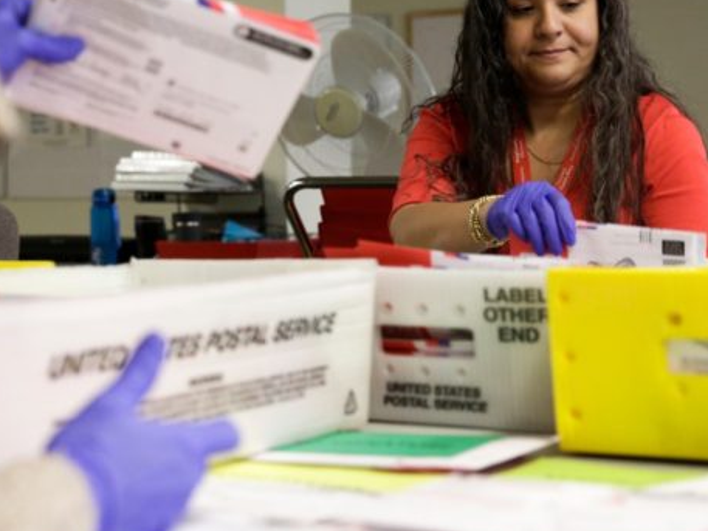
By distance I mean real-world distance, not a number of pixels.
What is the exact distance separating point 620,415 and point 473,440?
14 cm

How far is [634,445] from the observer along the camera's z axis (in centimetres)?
121

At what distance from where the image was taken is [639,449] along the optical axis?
1.21 m

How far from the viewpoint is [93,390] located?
1.02 m

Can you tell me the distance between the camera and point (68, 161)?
6271 millimetres

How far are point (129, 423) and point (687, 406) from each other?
527 millimetres

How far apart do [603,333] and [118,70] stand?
0.48m

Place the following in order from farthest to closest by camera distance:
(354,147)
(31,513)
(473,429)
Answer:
(354,147) → (473,429) → (31,513)

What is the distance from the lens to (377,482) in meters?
1.09

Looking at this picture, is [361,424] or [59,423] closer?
[59,423]

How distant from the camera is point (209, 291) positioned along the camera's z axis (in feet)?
3.73

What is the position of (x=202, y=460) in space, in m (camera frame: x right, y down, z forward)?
(-0.10, 0.13, 0.92)

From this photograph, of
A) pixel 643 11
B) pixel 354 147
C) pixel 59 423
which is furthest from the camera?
pixel 643 11

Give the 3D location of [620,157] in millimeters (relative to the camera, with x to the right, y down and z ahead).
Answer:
(444, -181, 2263)

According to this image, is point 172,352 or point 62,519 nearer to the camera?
point 62,519

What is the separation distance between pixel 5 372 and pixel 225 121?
1.08 feet

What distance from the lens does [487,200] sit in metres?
2.14

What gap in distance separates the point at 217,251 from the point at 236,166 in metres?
2.26

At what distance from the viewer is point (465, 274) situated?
1.32m

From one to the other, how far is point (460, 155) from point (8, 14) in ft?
4.76

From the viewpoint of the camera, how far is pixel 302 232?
329 centimetres

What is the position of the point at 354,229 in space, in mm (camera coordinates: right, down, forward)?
(0, -89, 3376)

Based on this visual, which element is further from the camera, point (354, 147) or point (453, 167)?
point (354, 147)
